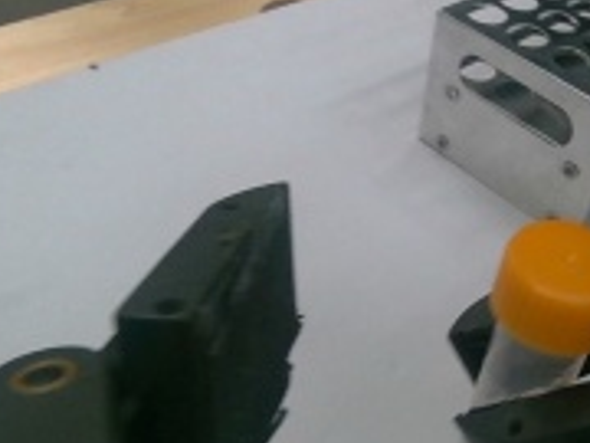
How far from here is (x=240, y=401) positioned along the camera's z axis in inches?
3.05

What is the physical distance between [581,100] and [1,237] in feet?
0.80

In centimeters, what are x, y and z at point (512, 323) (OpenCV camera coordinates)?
(3.4, 1.6, 10.8)

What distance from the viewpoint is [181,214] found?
32.8cm

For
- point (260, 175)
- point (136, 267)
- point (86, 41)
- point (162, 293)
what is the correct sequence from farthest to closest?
point (86, 41) → point (260, 175) → point (136, 267) → point (162, 293)

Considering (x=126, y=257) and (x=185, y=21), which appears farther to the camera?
(x=185, y=21)

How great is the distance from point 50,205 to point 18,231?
0.73 inches

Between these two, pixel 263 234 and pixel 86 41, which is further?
pixel 86 41

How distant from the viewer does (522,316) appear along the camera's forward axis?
106 mm

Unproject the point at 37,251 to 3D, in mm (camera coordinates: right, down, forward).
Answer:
(-102, 12, 313)

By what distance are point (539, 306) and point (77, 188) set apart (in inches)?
10.72

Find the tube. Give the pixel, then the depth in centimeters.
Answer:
[558, 287], 10.3 centimeters

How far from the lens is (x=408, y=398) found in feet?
0.84

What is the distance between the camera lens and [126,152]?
359 mm

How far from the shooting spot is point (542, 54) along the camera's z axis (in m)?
0.29

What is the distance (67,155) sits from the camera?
35.6cm

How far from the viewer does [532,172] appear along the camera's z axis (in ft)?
1.02

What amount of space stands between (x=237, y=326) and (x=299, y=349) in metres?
0.20
